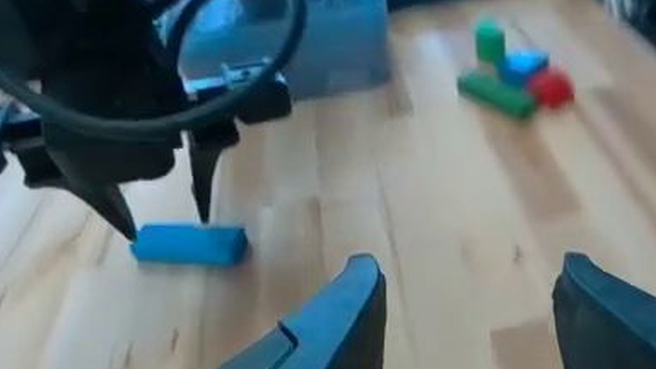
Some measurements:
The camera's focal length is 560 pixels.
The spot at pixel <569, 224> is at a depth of 338 millimeters.
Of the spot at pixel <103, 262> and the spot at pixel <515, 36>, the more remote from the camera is the spot at pixel <515, 36>.
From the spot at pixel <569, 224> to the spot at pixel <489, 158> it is 89 millimeters.
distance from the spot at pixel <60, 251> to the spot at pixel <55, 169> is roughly 139 millimeters
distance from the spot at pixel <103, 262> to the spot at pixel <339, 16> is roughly 264 millimeters
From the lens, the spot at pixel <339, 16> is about 474 millimeters away.
